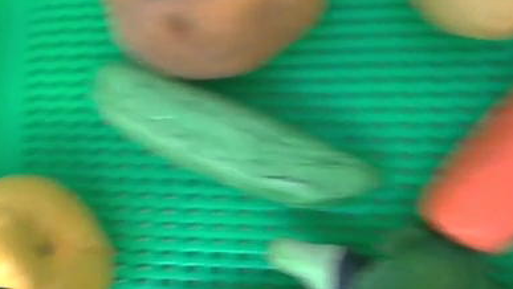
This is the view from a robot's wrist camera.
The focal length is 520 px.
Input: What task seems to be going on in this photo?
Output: The camera seems to be moving over a set of produce-like items on a green surface, perhaps to pick one up.
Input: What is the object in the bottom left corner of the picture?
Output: It is a round, yellow-orange item that looks like a fruit, partly cut off by the edge.
Input: Report the longest visible dimension of the cucumber at (226, 146). Tell me briefly.
Output: Lengthwise, the cucumber at (226, 146) comes in at around 118 mm.
Input: Width of the cucumber at (226, 146) greater than 70 mm?
Output: no
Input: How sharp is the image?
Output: Blurry and soft
